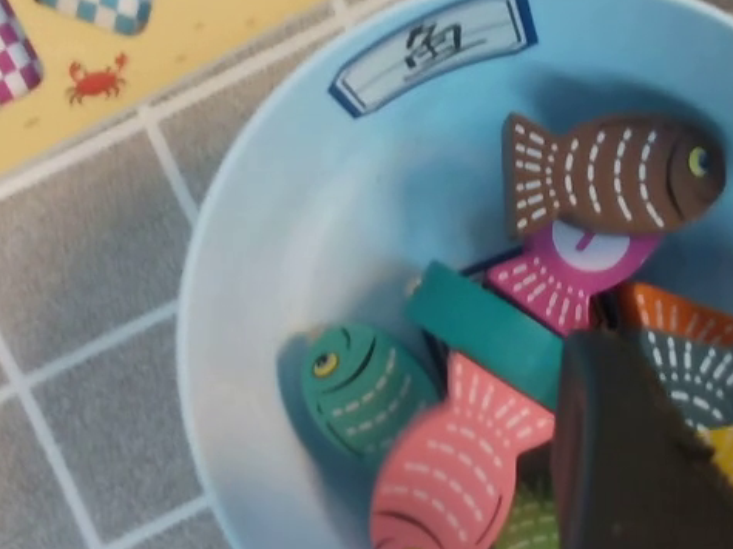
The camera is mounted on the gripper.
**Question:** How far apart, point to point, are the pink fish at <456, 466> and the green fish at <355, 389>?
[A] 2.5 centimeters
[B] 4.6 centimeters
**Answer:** A

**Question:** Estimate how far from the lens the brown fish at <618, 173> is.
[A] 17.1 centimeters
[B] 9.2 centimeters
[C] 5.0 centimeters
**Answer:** A

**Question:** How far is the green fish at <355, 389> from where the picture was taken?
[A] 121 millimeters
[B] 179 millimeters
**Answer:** B

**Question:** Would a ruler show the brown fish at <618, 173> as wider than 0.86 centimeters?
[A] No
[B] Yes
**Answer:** B

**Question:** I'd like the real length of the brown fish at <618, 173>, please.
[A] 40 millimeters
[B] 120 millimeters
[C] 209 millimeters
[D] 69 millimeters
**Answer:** A

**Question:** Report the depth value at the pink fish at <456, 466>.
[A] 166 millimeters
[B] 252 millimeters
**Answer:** A

